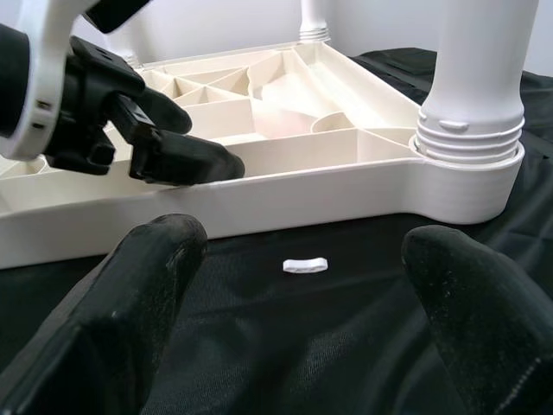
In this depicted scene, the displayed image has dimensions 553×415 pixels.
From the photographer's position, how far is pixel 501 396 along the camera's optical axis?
6.3 cm

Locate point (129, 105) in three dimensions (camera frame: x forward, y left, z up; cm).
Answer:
(17.9, 7.7, 5.0)

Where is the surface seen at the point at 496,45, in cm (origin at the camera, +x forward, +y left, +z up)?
(16.6, -10.3, 7.4)

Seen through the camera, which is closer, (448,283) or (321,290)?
(448,283)

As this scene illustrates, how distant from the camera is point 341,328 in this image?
0.511 feet

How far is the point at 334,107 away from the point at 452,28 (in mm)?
178

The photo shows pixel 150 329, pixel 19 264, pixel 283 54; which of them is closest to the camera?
pixel 150 329

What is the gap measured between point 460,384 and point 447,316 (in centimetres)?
1.4

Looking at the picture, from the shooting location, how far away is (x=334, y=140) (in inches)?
9.62

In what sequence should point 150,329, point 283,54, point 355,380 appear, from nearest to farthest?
point 150,329 < point 355,380 < point 283,54

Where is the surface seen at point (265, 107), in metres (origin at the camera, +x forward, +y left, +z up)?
(0.334, 0.012, 0.090)

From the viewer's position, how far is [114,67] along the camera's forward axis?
18.2 centimetres

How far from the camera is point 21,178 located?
24.1 cm

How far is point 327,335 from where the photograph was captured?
0.505 ft

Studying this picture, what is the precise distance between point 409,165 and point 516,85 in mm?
64

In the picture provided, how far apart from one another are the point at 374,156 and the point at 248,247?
104 mm

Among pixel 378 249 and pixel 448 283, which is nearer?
pixel 448 283

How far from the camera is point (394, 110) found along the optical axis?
28.9cm

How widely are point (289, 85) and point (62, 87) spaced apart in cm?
35.7

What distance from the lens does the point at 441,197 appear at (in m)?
0.198

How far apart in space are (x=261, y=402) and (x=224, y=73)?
1.353ft

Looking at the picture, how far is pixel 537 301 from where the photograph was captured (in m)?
0.061

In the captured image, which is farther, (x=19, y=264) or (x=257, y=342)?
(x=19, y=264)
